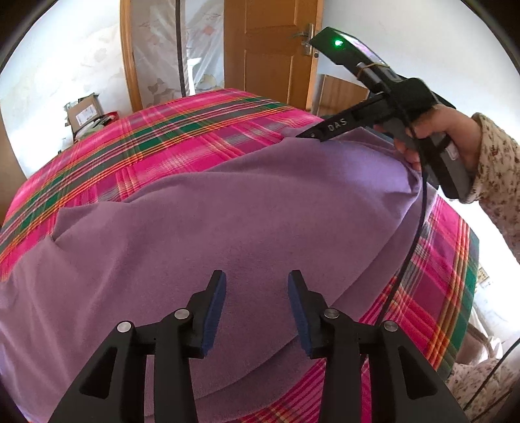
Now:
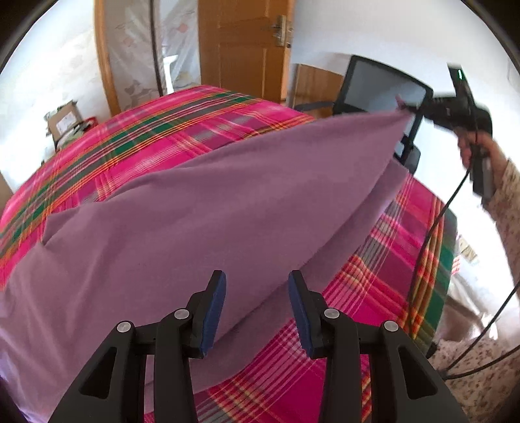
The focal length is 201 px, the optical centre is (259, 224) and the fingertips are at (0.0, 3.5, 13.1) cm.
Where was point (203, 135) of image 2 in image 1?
[235, 138]
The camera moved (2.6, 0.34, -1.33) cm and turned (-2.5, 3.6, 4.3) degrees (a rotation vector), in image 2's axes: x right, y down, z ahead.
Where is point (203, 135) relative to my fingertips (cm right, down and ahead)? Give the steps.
In image 1: (235, 138)
Lens distortion: too large to triangulate
Depth ≈ 28.9 cm
Right of the camera ≈ -9.0 cm
Down from the camera ≈ -14.1 cm
Offset = (right, down, depth) − fingertips = (-9.0, -14.1, 28.9) − (0.0, 3.5, 13.1) = (-9.0, -17.6, 15.8) cm
Would closing now pinch that exact spot? no
